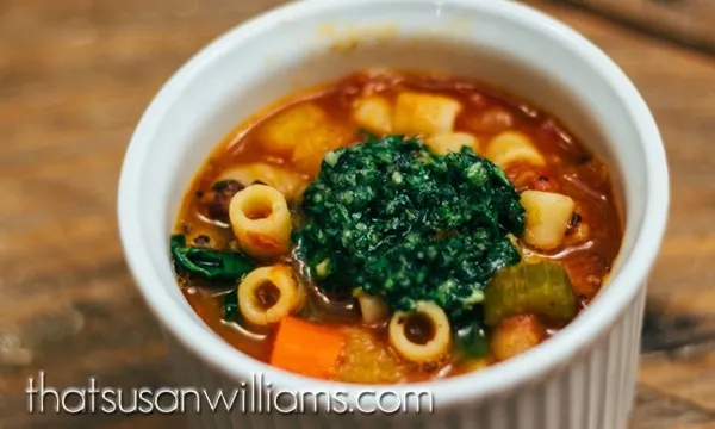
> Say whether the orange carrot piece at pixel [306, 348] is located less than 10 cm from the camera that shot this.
No.
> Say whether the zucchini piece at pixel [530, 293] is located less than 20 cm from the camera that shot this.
No.
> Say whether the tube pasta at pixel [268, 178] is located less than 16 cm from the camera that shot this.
No.
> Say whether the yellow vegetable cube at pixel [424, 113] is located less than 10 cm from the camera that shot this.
No.
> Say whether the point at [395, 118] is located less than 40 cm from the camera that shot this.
Yes.
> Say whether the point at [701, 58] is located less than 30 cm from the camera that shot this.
No.
